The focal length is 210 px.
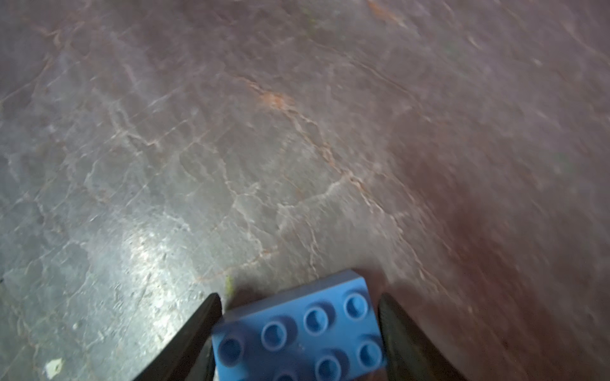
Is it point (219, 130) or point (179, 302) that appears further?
point (219, 130)

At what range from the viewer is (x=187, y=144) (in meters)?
0.12

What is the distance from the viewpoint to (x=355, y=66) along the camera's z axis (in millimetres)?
138

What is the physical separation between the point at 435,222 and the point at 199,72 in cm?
16.2

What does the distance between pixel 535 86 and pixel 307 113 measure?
5.84 inches

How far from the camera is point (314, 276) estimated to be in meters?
0.11

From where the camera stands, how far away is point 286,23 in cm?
14.6

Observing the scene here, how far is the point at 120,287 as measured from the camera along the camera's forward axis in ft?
0.34

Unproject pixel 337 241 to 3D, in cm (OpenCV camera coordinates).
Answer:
(1.9, 2.7, 11.2)

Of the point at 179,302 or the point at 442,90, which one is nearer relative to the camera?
the point at 179,302

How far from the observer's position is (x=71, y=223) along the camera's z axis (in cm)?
11.2

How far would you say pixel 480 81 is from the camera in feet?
0.45

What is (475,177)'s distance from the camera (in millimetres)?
121

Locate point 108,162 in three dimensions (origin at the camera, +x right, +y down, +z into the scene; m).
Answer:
(-0.108, -0.013, 0.120)

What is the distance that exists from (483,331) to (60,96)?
0.26m

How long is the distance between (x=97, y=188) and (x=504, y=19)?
28.0 centimetres

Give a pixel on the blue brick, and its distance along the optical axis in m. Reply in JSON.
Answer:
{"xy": [296, 330], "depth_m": 0.082}
